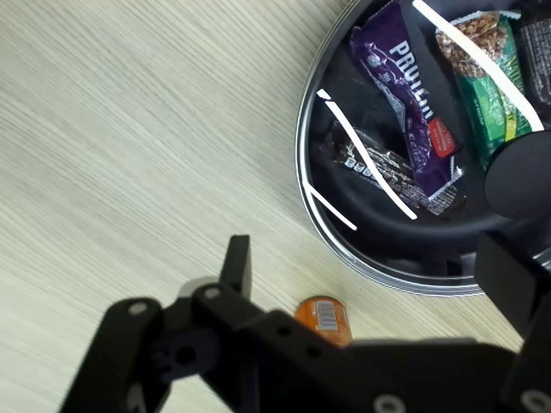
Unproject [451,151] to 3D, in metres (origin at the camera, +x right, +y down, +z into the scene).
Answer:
(0.137, -0.043, 0.321)

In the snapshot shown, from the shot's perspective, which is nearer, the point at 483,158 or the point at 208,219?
the point at 483,158

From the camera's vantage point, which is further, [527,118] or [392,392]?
[527,118]

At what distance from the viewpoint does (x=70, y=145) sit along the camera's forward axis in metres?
0.35

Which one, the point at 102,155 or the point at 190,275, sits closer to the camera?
the point at 102,155

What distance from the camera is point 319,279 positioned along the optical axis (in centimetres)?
42.8

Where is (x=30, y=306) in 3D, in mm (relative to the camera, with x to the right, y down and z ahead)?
(-251, 102, 438)

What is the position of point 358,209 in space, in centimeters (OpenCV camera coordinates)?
(7.4, 0.2, 37.1)

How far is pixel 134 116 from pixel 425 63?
23.3 centimetres

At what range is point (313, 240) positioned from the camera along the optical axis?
404mm

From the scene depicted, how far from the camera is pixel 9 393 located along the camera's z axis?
0.51 metres

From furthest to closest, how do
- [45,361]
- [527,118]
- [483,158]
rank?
1. [45,361]
2. [483,158]
3. [527,118]

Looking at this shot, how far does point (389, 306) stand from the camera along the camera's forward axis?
44.9 cm

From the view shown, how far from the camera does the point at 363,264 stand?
342 mm

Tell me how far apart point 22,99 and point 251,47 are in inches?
7.22

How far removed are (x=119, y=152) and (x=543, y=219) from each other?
371mm

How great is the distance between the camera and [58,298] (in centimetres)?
43.4

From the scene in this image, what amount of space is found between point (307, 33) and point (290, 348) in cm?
27.7

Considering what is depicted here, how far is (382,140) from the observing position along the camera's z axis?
350mm

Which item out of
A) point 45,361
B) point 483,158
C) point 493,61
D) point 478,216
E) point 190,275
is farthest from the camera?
point 45,361

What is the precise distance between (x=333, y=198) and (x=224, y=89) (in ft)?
0.42

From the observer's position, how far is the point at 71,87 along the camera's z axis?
327 mm

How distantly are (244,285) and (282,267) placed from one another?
0.29m
